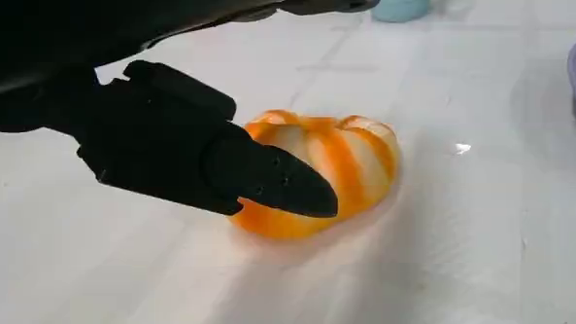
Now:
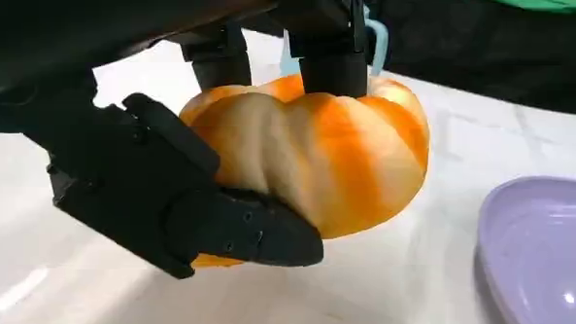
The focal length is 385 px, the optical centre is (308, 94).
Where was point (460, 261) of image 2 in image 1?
[558, 103]
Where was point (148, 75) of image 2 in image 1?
[259, 35]
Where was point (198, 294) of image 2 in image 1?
hidden
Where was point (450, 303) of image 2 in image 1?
[550, 132]
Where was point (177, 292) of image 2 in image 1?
hidden
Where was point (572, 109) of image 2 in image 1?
out of view
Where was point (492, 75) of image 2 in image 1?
out of view
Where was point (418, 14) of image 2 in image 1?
out of view
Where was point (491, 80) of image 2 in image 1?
out of view
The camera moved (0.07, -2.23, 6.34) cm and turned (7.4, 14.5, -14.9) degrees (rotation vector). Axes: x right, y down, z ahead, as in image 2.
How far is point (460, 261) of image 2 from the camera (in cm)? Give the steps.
In image 1: (558, 103)
Lens distortion: small
Corrected for the turn = (558, 103) rotated by (-7.4, -14.5, 14.9) degrees = (426, 195)
Disparity in y = 195 - 261 = -66 px
Pixels from centre = 195 - 94 = 101 px
Depth = (focal length × move down - pixels from centre × move ahead) / disparity = (385 × (-2.23) - 101 × 6.34) / (-66) = (-858.55 - 640.34) / (-66) = -1498.89 / (-66) = 22.7 cm
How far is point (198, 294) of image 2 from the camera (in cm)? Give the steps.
In image 1: hidden, so can't triangulate
Depth by eye ≈ 17.9 cm
